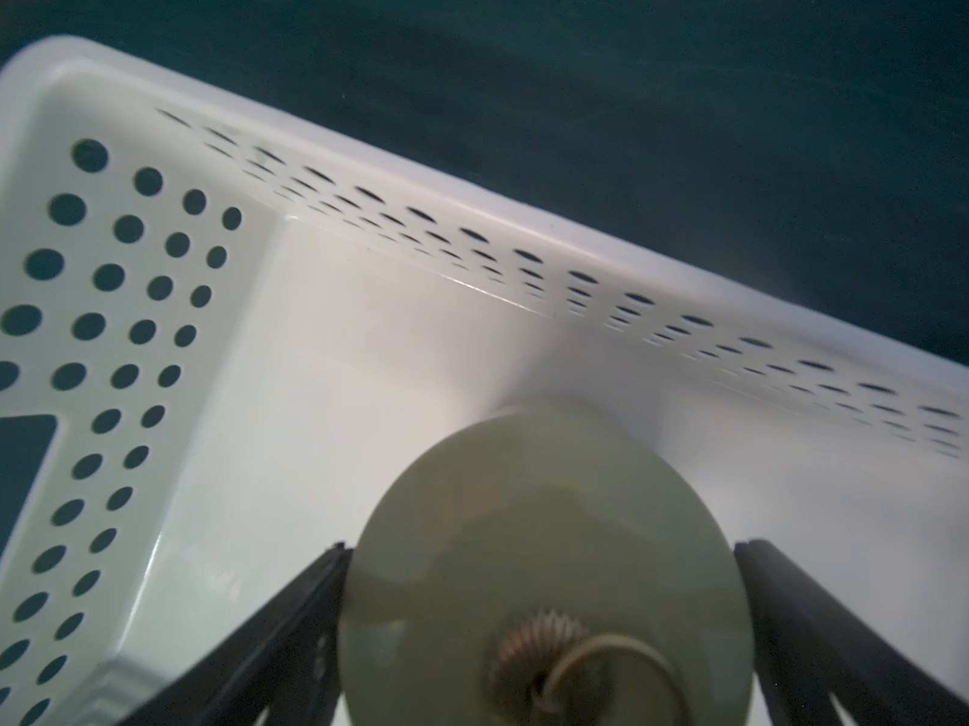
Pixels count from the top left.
Checking alignment with the white perforated plastic basket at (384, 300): does the arm go left or right?
left
Along the line the hand is pointing, how far ahead of the fingertips does the white perforated plastic basket lie? Give it in meters. A rough figure will do.
0.10
in the cam frame, jaws up or down toward the white perforated plastic basket
up
